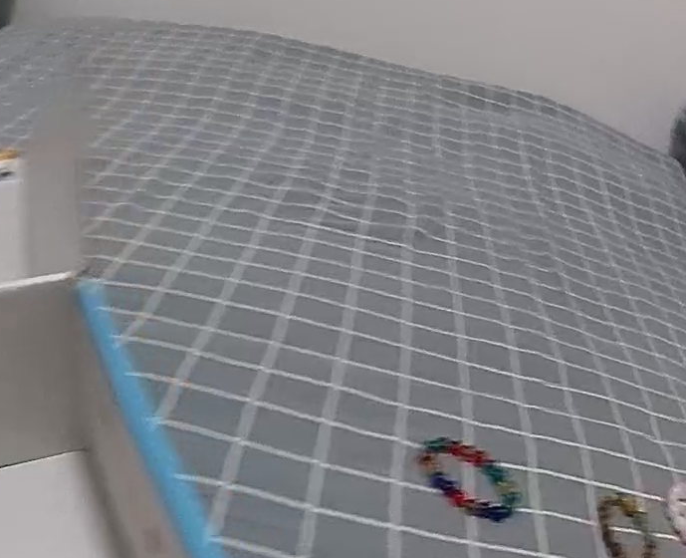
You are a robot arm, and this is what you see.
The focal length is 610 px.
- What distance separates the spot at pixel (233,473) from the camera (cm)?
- Around 33.0 cm.
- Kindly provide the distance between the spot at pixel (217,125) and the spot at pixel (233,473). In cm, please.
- Around 62.7 cm.
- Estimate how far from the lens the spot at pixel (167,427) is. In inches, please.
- It's 13.7 in away.
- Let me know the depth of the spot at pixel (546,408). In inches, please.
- Roughly 18.4 in.
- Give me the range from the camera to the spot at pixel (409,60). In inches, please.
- It's roughly 46.0 in from the lens.
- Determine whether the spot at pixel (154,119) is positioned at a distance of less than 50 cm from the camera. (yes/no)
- no
